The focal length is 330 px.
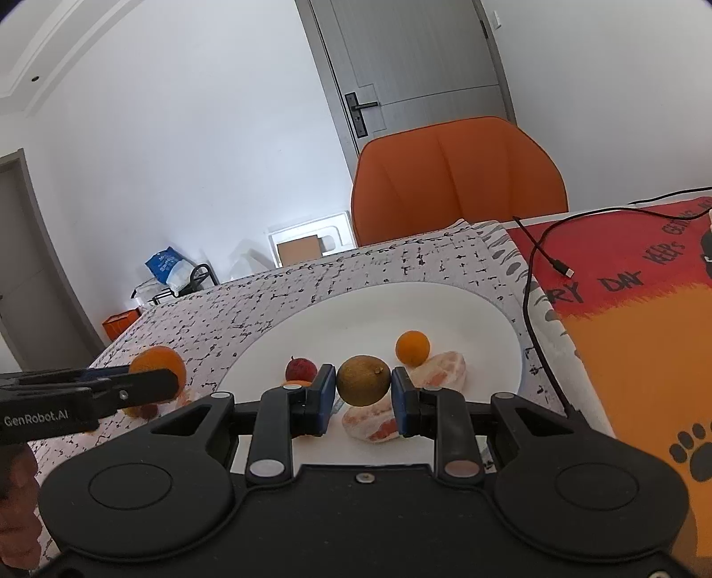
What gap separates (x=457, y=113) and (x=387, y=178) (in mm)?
1041

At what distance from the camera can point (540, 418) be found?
7.3 cm

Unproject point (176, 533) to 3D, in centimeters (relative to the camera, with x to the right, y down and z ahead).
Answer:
(-2.9, 3.7, 3.4)

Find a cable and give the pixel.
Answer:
(527, 291)

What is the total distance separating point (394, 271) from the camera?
0.384 meters

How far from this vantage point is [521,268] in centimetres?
29.3

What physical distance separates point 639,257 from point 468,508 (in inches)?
14.53

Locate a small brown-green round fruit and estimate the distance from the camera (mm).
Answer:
(364, 380), 128 mm

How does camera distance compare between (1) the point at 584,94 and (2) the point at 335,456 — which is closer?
(2) the point at 335,456

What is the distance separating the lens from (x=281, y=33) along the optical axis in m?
1.251

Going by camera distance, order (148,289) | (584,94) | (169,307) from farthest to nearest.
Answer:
(148,289), (584,94), (169,307)

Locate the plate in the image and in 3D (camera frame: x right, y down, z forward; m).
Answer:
(356, 311), at (-0.008, 0.014, 0.280)

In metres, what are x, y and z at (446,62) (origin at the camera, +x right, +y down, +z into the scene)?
(0.387, -1.115, 1.275)

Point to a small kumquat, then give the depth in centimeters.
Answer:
(413, 347), 22.6 centimeters

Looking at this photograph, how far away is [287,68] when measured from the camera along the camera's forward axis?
1350 millimetres

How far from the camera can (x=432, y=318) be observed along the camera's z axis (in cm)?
25.0

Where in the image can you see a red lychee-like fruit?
(301, 369)

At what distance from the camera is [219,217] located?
69.44 inches

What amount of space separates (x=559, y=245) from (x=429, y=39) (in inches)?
57.53

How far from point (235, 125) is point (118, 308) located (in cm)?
176.7

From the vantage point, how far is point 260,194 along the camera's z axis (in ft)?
5.529

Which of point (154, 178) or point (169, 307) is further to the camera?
point (154, 178)
